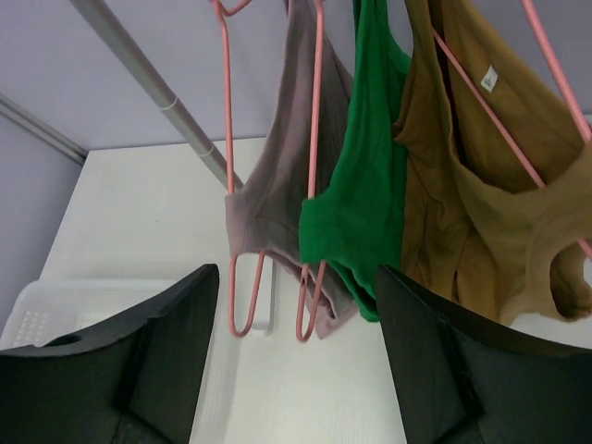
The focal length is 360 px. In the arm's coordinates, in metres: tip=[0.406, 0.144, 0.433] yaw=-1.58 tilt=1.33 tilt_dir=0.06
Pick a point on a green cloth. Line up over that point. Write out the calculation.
Green cloth: at (352, 224)
Spot straight below the gripper: (386, 363)
Offset right in the image ≈ 0.007 m, ignoring height (the point only appears left of the landing spot because of the viewpoint)
Offset up in the image ≈ 0.085 m
Image right, in the arm's axes = (cos(yaw), sin(yaw)) = (cos(-1.58), sin(-1.58)) = (-0.009, -1.000)
Image up, in the arm's axes = (-sin(yaw), cos(yaw)) = (1.000, -0.009)
Move = offset right × image right + offset up × image up = 0.007 × (-0.009, -1.000) + 0.085 × (1.000, -0.009) = (0.085, -0.008) m
Goal = tip + move = (0.406, 0.144) + (0.085, -0.008) = (0.491, 0.136) m
Distance to move = √(0.085² + (-0.008)²) = 0.085 m
Lined up to begin with (within 0.02 m)? 0.085 ≥ 0.02, so no
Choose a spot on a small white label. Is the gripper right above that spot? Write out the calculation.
Small white label: at (490, 79)
Spot straight below the gripper: (386, 363)
Offset right in the image ≈ 0.122 m
Offset up in the image ≈ 0.158 m
Image right, in the arm's axes = (cos(yaw), sin(yaw)) = (cos(-1.58), sin(-1.58)) = (-0.009, -1.000)
Image up, in the arm's axes = (-sin(yaw), cos(yaw)) = (1.000, -0.009)
Move = offset right × image right + offset up × image up = 0.122 × (-0.009, -1.000) + 0.158 × (1.000, -0.009) = (0.157, -0.123) m
Goal = tip + move = (0.406, 0.144) + (0.157, -0.123) = (0.563, 0.021) m
Distance to move = √(0.157² + (-0.123)²) = 0.199 m
Lined up (within 0.02 m)? 0.199 ≥ 0.02, so no
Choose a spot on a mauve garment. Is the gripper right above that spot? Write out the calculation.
Mauve garment: at (264, 208)
Spot straight below the gripper: (386, 363)
Offset right in the image ≈ -0.053 m
Offset up in the image ≈ 0.086 m
Image right, in the arm's axes = (cos(yaw), sin(yaw)) = (cos(-1.58), sin(-1.58)) = (-0.009, -1.000)
Image up, in the arm's axes = (-sin(yaw), cos(yaw)) = (1.000, -0.009)
Move = offset right × image right + offset up × image up = -0.053 × (-0.009, -1.000) + 0.086 × (1.000, -0.009) = (0.086, 0.052) m
Goal = tip + move = (0.406, 0.144) + (0.086, 0.052) = (0.492, 0.196) m
Distance to move = √(0.086² + 0.052²) = 0.100 m
Lined up (within 0.02 m)? 0.100 ≥ 0.02, so no
